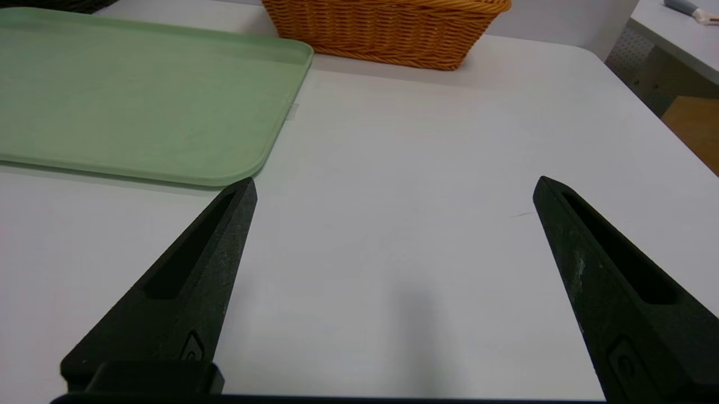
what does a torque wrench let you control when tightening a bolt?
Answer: how much turning force is applied
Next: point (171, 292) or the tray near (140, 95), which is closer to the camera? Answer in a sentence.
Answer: Of point (171, 292) and the tray near (140, 95), the one in front from the camera's view is point (171, 292).
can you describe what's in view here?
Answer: two black gripper fingers reach out over a white tabletop. a pale green tray lies on the left, and an orange-brown woven basket sits toward the back. part of another white surface shows at the upper right.
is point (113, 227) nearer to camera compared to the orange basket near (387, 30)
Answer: yep
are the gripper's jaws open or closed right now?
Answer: the jaws are open, with nothing held between them.
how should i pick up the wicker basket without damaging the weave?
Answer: gently, without squeezing the sides hard
